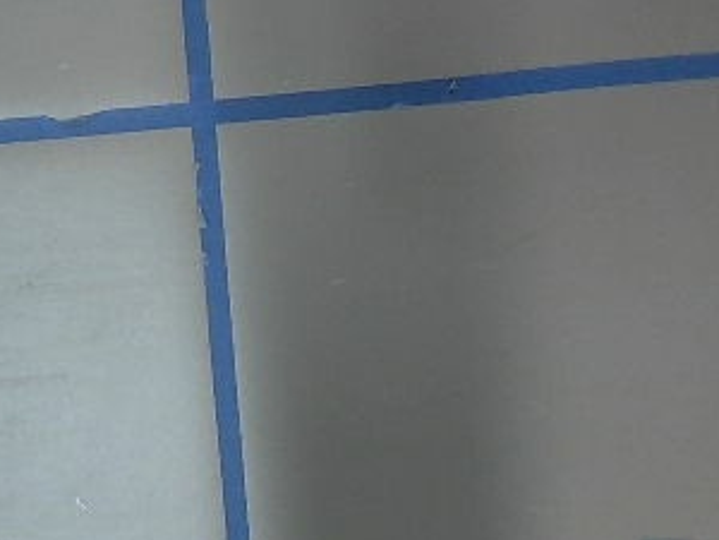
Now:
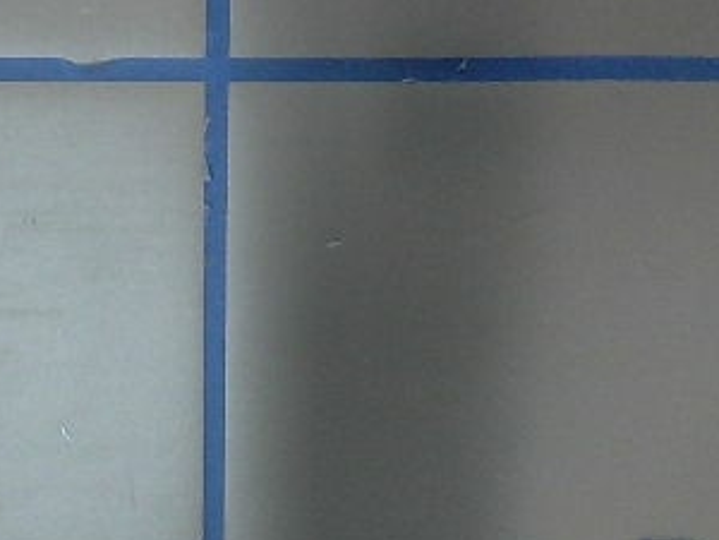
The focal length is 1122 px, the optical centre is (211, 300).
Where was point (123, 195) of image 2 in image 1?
[118, 250]
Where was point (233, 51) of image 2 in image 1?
[217, 93]
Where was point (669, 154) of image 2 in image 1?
[676, 157]
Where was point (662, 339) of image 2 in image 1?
[691, 349]
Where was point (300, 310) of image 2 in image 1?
[311, 353]
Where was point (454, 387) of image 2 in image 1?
[479, 419]
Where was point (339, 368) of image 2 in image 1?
[357, 409]
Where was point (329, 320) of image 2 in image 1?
[342, 360]
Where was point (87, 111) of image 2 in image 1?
[74, 168]
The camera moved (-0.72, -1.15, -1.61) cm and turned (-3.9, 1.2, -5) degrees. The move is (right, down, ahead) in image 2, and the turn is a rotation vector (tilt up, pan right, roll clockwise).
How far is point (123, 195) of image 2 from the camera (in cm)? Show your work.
In image 1: (118, 250)
Lens distortion: small
Corrected for the turn = (118, 250) rotated by (3.9, -1.2, 5) degrees = (102, 164)
Disparity in y = 164 − 195 = -31 px
Pixels from centre = 164 − 300 = -136 px
Depth = (focal length × move down − pixels from centre × move ahead) / disparity = (1122 × (-1.15) − (-136) × (-1.61)) / (-31) = (-1290.3 − 218.96) / (-31) = -1509.26 / (-31) = 48.7 cm
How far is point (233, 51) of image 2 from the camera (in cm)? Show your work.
In image 1: (217, 93)
Lens distortion: small
Corrected for the turn = (217, 93) rotated by (3.9, -1.2, 5) degrees = (215, 13)
Disparity in y = 13 − 51 = -38 px
Pixels from centre = 13 − 300 = -287 px
Depth = (focal length × move down − pixels from centre × move ahead) / disparity = (1122 × (-1.15) − (-287) × (-1.61)) / (-38) = (-1290.3 − 462.07) / (-38) = -1752.37 / (-38) = 46.1 cm
